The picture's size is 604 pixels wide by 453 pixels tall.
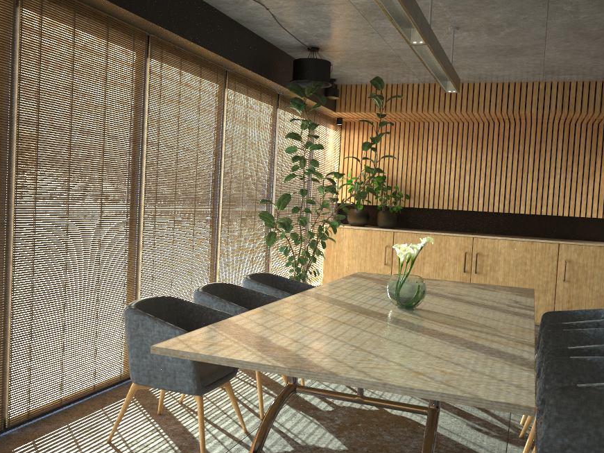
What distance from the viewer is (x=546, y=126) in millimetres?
9612

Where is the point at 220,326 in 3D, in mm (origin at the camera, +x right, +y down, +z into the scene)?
(-480, 591, 3638)

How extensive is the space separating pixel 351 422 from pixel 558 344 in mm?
1652

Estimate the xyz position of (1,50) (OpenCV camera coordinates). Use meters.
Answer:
(-1.93, -1.12, 3.93)

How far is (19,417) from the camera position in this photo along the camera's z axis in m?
4.28

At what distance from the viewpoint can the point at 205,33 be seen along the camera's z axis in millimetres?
5817

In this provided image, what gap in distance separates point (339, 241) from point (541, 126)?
147 inches

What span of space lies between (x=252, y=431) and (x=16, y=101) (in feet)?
9.21

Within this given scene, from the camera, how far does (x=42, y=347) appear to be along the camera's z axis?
4450 mm

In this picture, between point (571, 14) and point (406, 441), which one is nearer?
point (406, 441)

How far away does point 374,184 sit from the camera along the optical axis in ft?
34.8

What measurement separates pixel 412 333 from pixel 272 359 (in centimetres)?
111

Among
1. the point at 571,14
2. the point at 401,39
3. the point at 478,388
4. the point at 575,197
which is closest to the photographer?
the point at 478,388

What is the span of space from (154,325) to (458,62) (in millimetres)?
5439

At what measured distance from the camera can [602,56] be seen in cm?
701

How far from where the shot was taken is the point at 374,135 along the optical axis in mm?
10580

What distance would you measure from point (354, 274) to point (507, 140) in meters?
4.68

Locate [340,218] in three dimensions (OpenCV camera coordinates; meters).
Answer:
(0.53, -0.10, 8.32)

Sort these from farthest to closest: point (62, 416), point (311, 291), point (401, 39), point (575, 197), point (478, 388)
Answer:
point (575, 197) > point (401, 39) > point (311, 291) > point (62, 416) > point (478, 388)

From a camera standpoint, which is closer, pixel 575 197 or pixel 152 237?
pixel 152 237

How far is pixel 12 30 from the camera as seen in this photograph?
13.2 feet

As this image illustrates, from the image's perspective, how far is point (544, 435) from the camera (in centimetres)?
316

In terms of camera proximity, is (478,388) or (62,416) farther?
(62,416)
